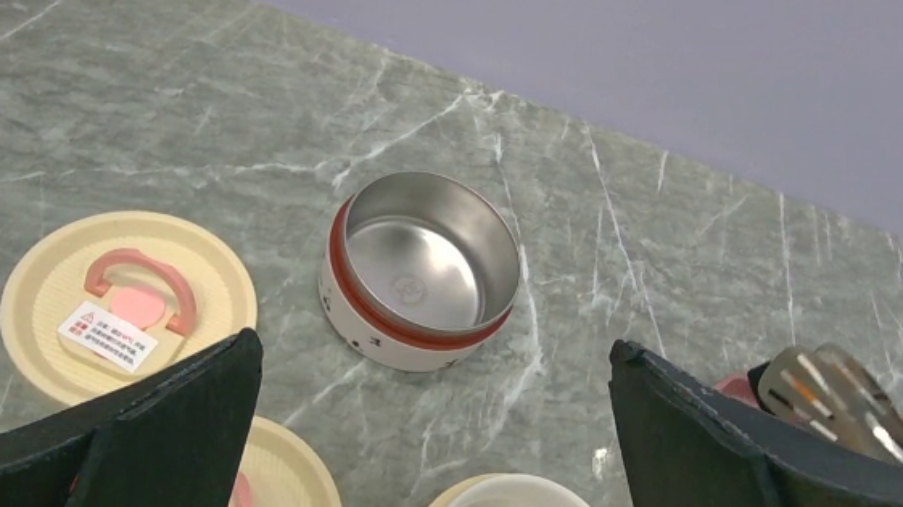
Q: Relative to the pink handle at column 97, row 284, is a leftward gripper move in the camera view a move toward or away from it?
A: toward
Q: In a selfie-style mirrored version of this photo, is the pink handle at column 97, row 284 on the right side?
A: yes
